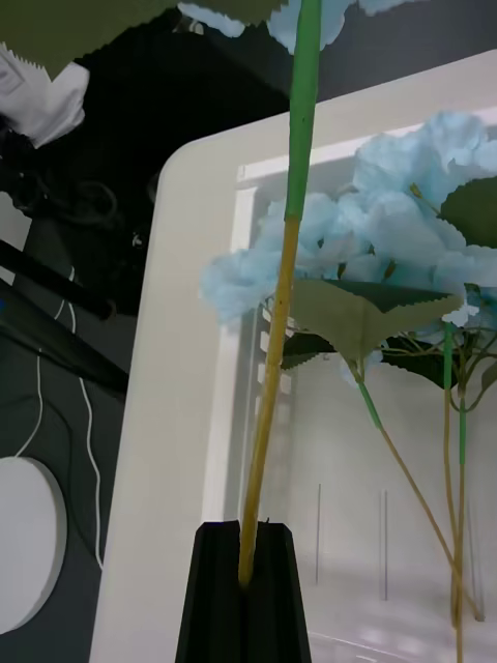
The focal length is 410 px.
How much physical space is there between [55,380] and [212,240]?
1.35 m

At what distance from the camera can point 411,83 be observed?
0.42 metres

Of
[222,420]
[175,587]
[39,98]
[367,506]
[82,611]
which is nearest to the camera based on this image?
[222,420]

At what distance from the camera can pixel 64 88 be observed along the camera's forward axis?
899 millimetres

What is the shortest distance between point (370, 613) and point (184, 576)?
0.16m

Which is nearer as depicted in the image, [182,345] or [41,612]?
[182,345]

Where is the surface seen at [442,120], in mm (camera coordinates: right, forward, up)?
(112, 229, 120)

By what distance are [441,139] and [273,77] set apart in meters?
1.59

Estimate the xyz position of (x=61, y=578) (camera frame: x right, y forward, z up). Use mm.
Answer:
(-606, 1318, -812)

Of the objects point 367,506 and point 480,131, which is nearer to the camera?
point 480,131

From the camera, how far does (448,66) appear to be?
1.351ft

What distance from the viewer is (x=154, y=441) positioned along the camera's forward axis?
42.0cm

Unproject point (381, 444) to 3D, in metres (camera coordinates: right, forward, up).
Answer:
(0.108, 0.322, -0.090)

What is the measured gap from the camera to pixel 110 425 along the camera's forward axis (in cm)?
140.4

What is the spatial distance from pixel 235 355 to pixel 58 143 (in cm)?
86.3

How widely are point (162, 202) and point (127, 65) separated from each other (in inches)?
21.06

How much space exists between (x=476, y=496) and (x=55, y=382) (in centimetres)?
158.7

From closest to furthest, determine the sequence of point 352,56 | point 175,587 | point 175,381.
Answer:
point 175,587 < point 175,381 < point 352,56

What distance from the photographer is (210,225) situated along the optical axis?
47.7 centimetres

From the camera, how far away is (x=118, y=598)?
1.258 ft

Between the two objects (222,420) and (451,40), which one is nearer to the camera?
(222,420)

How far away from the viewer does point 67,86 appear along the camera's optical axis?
0.90 m

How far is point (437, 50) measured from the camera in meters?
1.32
